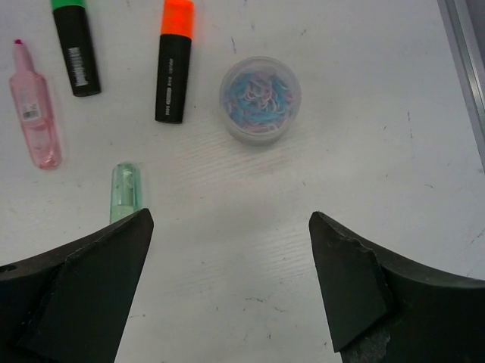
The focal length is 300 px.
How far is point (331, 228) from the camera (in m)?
0.119
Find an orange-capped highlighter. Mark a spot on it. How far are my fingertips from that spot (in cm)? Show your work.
Where the fingertips would meet: at (230, 219), depth ~ 14.9 cm
Orange-capped highlighter: at (177, 20), depth ~ 25.0 cm
Forward = object depth - fingertip depth = 25.0 - 14.9 = 10.1 cm
Right of the fingertips ~ -4.9 cm
Down from the fingertips ~ -15.7 cm
Total distance = sqrt(forward**2 + right**2 + down**2) = sqrt(10.1**2 + (-4.9)**2 + (-15.7)**2) = 19.3 cm
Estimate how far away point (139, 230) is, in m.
0.134
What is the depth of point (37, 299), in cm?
6.8
